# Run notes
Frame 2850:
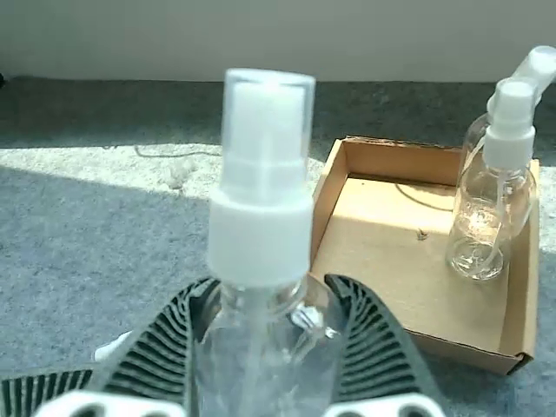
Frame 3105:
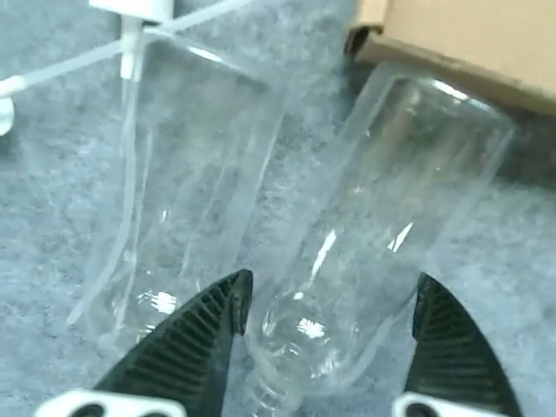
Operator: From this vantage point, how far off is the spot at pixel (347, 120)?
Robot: 4.9 in
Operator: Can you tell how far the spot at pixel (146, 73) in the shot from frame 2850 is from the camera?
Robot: 21.1 in
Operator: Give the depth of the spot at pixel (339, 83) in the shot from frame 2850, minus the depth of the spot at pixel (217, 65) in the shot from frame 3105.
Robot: 12.8 in
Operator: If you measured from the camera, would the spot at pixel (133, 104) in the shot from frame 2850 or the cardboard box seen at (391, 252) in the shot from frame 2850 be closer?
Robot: the cardboard box seen at (391, 252) in the shot from frame 2850
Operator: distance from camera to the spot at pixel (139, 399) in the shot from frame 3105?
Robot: 3.0 in
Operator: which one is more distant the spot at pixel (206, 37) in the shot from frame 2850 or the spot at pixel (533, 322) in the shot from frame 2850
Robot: the spot at pixel (206, 37) in the shot from frame 2850
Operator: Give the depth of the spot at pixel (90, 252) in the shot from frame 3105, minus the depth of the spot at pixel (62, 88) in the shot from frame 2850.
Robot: -17.1 in
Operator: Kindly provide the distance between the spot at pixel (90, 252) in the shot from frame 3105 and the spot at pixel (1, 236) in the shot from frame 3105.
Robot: 1.4 in
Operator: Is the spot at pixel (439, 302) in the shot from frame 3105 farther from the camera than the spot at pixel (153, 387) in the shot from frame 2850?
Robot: yes
